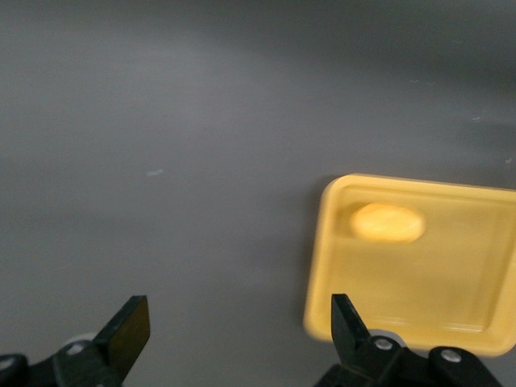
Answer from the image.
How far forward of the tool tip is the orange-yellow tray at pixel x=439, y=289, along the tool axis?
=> 12.6 inches.
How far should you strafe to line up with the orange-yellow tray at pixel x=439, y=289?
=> Right by 11.6 inches.
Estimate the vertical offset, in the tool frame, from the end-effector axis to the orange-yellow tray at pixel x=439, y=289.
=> Down by 4.5 inches.
